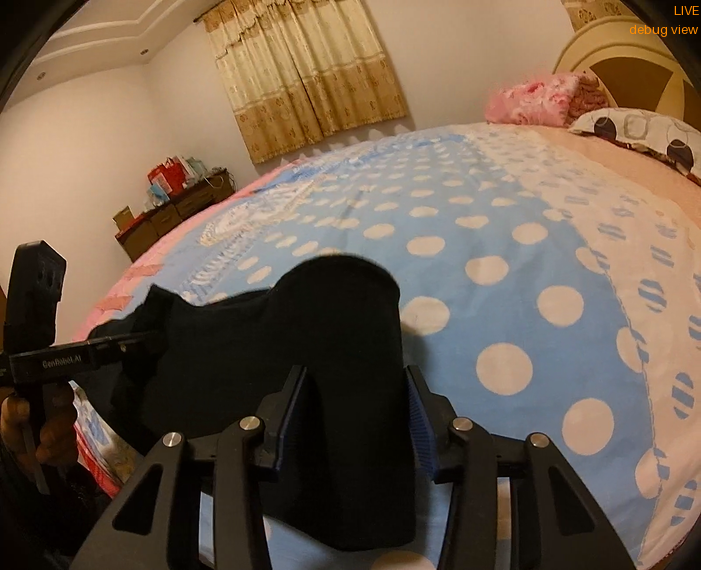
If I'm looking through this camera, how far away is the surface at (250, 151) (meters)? approx. 2.15 m
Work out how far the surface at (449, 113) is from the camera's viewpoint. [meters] approx. 1.69 m
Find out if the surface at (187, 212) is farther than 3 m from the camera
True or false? false
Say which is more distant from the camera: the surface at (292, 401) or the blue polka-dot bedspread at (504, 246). the blue polka-dot bedspread at (504, 246)
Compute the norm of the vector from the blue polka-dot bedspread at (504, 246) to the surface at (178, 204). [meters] approx. 2.39 m
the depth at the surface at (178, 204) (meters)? approx. 1.80 m
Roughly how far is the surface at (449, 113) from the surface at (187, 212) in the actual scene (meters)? approx. 2.33 m
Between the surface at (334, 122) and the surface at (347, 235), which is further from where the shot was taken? the surface at (334, 122)
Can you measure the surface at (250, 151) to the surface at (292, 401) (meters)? approx. 2.70 m
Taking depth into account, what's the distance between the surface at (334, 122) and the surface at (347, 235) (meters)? approx. 2.13 m
